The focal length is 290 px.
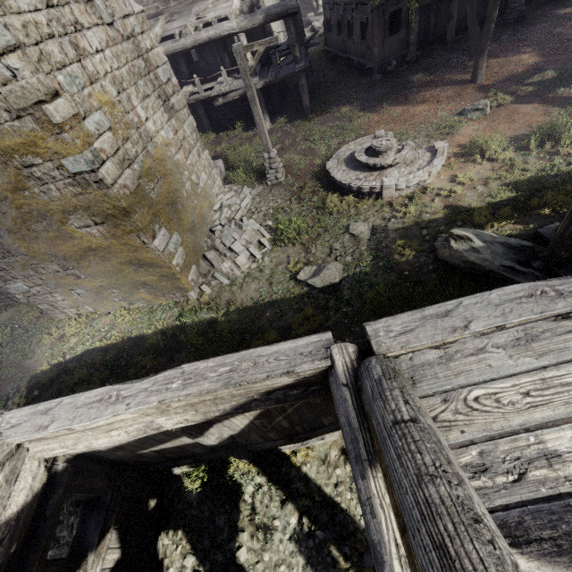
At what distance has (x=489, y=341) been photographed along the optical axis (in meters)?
2.67

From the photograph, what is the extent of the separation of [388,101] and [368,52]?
4.88 meters

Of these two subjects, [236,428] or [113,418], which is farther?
[236,428]

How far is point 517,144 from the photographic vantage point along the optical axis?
962 cm

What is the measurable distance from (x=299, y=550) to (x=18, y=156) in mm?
9658

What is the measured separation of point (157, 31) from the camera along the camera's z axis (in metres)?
14.2

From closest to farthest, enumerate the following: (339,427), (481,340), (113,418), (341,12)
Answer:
(481,340) → (113,418) → (339,427) → (341,12)

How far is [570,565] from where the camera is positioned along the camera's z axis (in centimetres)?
174

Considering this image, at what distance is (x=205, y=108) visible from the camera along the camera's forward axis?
17.9m

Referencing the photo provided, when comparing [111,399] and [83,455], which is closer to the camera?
[111,399]

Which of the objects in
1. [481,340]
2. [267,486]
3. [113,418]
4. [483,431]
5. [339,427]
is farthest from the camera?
[267,486]

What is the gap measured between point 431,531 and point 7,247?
11147 millimetres

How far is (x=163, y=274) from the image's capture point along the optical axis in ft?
28.5

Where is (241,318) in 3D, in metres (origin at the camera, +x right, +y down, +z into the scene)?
(-1.28, 0.94, 8.26)

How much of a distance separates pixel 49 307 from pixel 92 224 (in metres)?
5.11

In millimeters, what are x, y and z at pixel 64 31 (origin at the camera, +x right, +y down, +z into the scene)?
(-4535, -5213, 5863)

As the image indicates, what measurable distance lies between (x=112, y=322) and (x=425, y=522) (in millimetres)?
10906

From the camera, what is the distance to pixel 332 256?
29.1ft

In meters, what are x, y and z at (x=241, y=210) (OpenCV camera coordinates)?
(-1.81, -3.08, 11.67)

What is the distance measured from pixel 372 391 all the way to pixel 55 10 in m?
8.96

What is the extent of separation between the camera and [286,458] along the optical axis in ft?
19.1

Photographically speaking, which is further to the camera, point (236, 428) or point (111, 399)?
point (236, 428)

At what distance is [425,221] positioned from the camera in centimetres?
866
